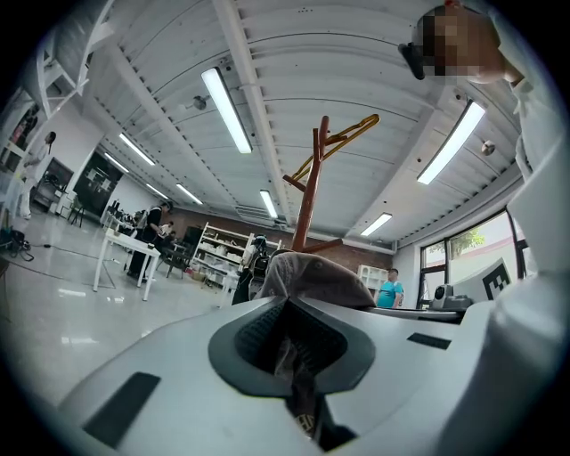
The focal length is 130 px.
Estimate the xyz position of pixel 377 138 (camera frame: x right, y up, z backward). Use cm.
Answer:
(118.5, 117.0, -134.5)

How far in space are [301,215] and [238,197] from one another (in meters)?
4.27

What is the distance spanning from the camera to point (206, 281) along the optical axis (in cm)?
367.5

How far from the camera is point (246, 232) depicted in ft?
15.49

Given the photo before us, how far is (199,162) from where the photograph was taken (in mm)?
2725

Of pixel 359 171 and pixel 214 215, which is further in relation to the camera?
pixel 214 215

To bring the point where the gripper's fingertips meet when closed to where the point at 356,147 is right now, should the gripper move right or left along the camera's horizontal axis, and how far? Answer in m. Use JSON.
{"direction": "right", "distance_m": 0.988}

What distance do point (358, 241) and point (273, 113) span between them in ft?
13.63

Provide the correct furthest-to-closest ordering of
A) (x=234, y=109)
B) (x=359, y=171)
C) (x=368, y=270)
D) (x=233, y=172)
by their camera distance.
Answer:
(x=368, y=270) > (x=233, y=172) > (x=359, y=171) > (x=234, y=109)

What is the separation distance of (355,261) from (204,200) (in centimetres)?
575.7

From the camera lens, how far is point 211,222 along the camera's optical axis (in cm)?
494.8

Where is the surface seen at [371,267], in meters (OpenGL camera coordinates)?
(2.790, -1.262, -3.825)

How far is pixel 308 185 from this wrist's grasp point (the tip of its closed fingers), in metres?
0.30

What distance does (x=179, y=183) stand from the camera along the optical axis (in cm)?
355.5

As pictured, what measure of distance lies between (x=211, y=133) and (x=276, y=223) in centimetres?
318.0

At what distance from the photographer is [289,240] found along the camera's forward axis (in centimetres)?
453.4

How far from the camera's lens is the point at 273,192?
3399mm

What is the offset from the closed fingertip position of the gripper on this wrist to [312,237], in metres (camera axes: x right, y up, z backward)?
(0.861, -0.229, -4.207)

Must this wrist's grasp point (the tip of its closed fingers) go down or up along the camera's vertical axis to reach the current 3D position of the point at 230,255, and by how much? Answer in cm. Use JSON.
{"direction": "down", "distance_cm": 82.0}

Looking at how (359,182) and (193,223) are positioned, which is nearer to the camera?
(359,182)

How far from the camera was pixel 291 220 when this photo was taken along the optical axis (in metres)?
4.42

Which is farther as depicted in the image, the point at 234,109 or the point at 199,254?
the point at 199,254

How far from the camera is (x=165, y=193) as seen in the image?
4441 mm

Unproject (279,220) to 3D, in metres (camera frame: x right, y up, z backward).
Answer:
(-0.209, 0.276, -4.443)

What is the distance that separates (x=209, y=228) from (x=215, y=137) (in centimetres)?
343.1

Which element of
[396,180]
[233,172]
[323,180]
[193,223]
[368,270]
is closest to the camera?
[396,180]

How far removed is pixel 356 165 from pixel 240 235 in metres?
3.87
